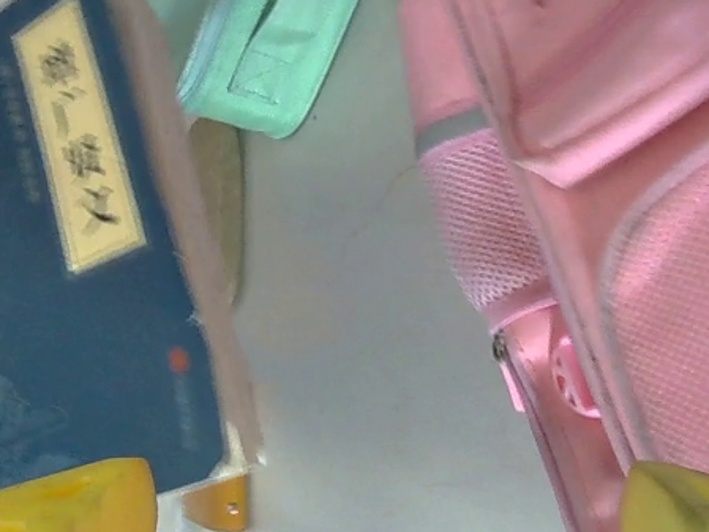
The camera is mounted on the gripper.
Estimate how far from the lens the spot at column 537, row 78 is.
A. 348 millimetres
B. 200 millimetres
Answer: B.
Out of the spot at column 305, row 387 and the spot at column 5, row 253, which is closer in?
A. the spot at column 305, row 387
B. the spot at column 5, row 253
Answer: B.
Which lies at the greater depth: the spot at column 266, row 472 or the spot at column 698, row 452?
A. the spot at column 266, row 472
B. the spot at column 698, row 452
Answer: A.
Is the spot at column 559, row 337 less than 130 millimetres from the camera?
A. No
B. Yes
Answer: A.
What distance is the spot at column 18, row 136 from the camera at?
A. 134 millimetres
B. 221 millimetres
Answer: B.
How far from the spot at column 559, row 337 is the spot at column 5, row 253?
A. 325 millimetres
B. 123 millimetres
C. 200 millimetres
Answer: C.
